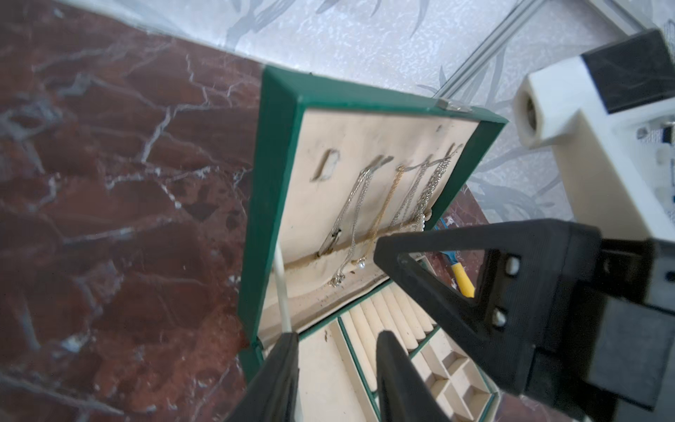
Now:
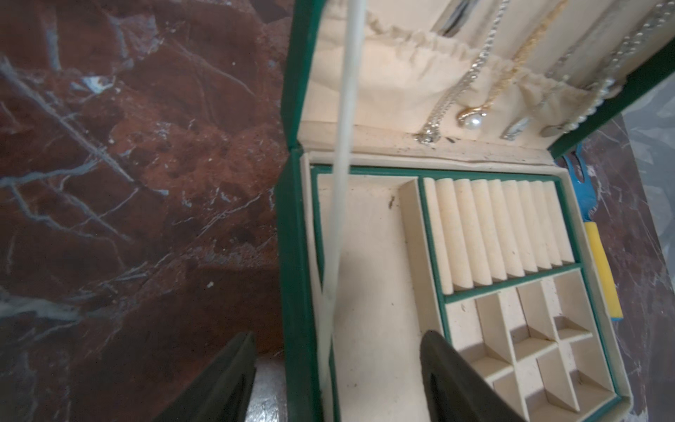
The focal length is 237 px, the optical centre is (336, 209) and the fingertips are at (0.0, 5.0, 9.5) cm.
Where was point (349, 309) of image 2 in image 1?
out of view
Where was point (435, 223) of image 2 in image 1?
[354, 343]
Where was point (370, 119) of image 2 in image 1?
[298, 291]
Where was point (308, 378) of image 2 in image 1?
out of view
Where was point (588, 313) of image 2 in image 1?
[460, 345]
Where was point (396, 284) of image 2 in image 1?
[342, 398]
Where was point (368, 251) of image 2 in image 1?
[319, 383]
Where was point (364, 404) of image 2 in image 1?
out of view
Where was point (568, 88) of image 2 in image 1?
[405, 227]
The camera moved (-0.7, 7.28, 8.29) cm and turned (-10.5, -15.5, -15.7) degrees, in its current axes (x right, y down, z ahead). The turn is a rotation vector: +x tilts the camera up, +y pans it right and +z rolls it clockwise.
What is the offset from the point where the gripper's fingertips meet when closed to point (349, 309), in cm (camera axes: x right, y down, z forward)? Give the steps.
Match in image 1: out of view, so can't triangulate
Depth ≈ 12.0 cm
Right of the camera ≈ 0.7 cm
Down from the camera ≈ 4.7 cm
From the fingertips = (right, down, depth) − fingertips = (0.7, 4.7, 12.0) − (0.0, 5.0, 9.5) = (0.7, -0.3, 2.5) cm
Would closing now pinch that exact spot? no
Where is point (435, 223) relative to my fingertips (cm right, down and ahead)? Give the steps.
Match in image 1: (354, 343)
Lens distortion: small, but non-square pixels can throw off triangulation
Depth ≈ 13.9 cm
Right of the camera = (x − centre x) × depth / focal length = (435 − 336) × 13.9 / 237 = 5.8 cm
Down from the camera = (y − centre y) × depth / focal length = (223 − 209) × 13.9 / 237 = 0.8 cm
From the fingertips = (right, down, depth) − fingertips = (5.8, 0.8, 13.9) − (0.0, 5.0, 9.5) = (5.8, -4.2, 4.4) cm
Would closing now pinch that exact spot? no
